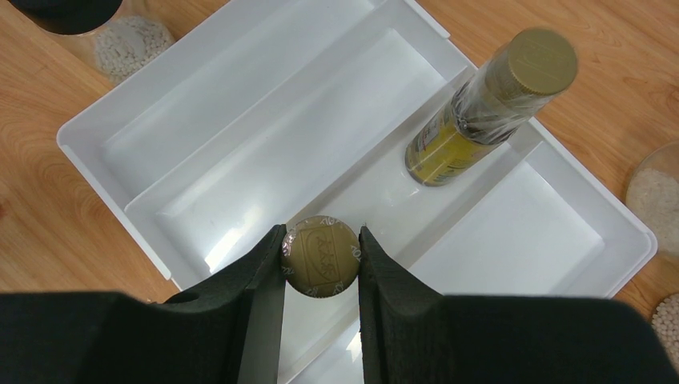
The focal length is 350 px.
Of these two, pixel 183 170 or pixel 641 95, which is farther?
pixel 641 95

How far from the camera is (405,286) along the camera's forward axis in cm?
8.3

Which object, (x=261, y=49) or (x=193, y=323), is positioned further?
(x=261, y=49)

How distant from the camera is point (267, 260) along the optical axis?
107 millimetres

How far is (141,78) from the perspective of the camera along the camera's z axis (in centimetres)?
25.8

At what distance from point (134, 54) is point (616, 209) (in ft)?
1.18

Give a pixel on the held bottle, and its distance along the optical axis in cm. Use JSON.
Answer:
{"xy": [320, 258], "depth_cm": 11.8}

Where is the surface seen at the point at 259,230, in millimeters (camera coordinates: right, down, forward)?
(-60, 31, 269)

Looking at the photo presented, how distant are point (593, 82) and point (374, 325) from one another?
1.094 ft

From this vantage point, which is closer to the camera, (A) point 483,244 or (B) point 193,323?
(B) point 193,323

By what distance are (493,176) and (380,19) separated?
16.4cm

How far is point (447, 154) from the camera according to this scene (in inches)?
8.20

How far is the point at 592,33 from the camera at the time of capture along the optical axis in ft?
1.02

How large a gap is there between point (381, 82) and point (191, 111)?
161 mm

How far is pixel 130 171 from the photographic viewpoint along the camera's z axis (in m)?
0.28

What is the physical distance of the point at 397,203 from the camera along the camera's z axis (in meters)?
0.28

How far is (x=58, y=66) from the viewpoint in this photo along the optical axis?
11.48 inches

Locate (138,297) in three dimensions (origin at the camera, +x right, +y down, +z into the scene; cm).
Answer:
(-15.0, 8.2, 26.0)
